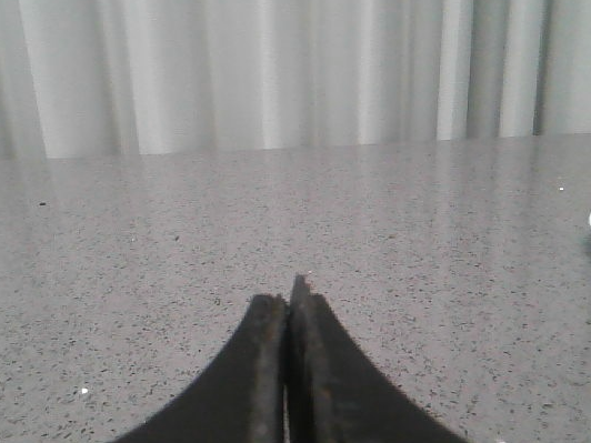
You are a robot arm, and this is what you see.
Depth comparison between the point at (14, 312) and the point at (44, 140): which is farther? Answer in a sentence.
=> Between the point at (14, 312) and the point at (44, 140), the greater distance from the camera belongs to the point at (44, 140).
Depth comparison between the point at (413, 60) and the point at (214, 409): which is farther? Answer in a sentence.
=> Between the point at (413, 60) and the point at (214, 409), the greater distance from the camera belongs to the point at (413, 60).
Depth comparison between the point at (552, 101) and the point at (209, 242): which is farther? Answer in a sentence.
=> Between the point at (552, 101) and the point at (209, 242), the greater distance from the camera belongs to the point at (552, 101).
